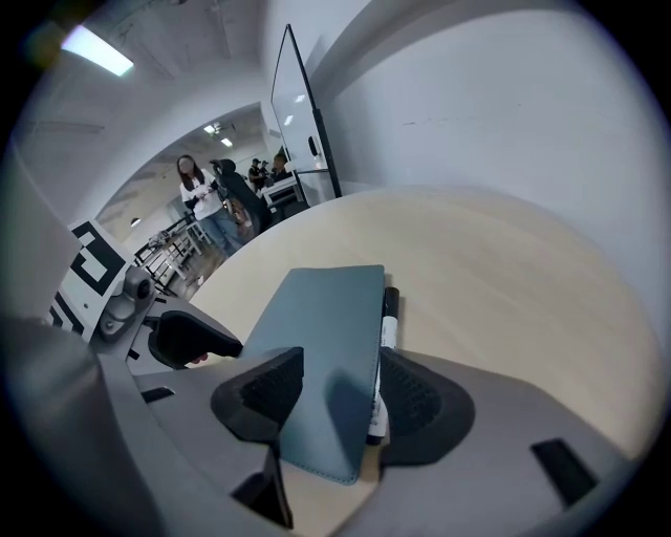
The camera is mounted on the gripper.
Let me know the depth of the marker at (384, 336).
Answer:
about 138 millimetres
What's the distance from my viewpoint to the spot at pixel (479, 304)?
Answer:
about 140 millimetres
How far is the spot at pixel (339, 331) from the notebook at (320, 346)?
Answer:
about 21 millimetres
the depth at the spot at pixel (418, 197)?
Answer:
about 421 millimetres
